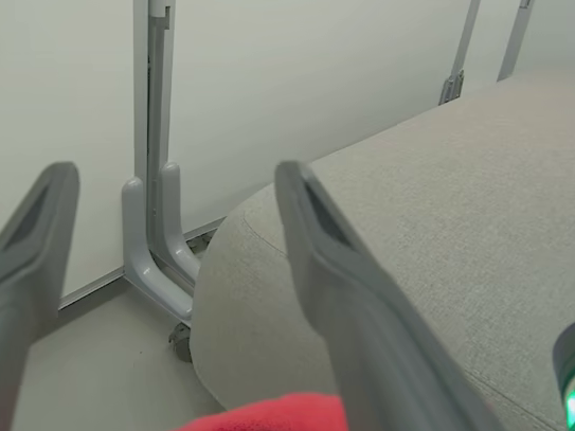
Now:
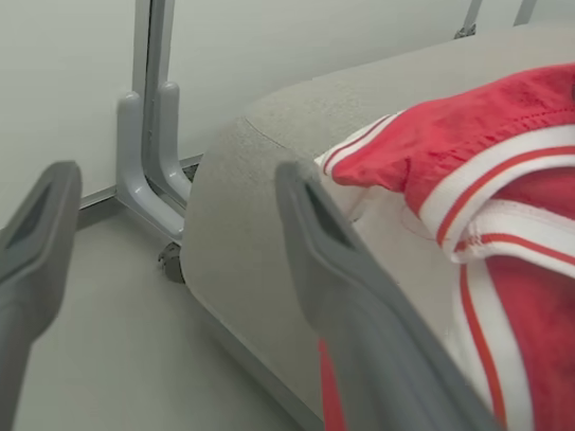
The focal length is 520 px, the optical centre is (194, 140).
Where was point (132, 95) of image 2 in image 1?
[135, 181]
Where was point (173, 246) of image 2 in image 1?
[182, 326]
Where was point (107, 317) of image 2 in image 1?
[122, 404]
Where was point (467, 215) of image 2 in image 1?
hidden
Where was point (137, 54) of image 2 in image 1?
[137, 143]
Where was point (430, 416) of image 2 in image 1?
on the gripper
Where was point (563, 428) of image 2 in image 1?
out of view
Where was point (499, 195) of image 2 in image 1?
hidden
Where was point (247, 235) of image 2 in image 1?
[253, 336]
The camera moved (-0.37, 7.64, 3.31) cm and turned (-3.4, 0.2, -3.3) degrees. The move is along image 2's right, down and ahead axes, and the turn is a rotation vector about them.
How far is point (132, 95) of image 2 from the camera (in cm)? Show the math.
Match in image 1: (135, 181)
Lens distortion: small
With the camera's turn undone = (135, 181) rotated by (3.4, -0.2, 3.3) degrees = (132, 147)
Parallax in y = 147 − 95 = 52 px
Pixels from centre = 147 − 140 = 7 px
Depth = (focal length × move down − pixels from centre × move ahead) / parallax = (520 × 7.64 − 7 × 3.31) / 52 = (3972.8 − 23.17) / 52 = 3949.63 / 52 = 76.0 cm
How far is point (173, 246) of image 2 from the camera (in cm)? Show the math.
Match in image 1: (182, 326)
Lens distortion: small
With the camera's turn undone = (182, 326) rotated by (3.4, -0.2, 3.3) degrees = (171, 291)
Parallax in y = 291 − 246 = 45 px
Pixels from centre = 291 − 140 = 151 px
Depth = (focal length × move down − pixels from centre × move ahead) / parallax = (520 × 7.64 − 151 × 3.31) / 45 = (3972.8 − 499.81) / 45 = 3472.99 / 45 = 77.2 cm
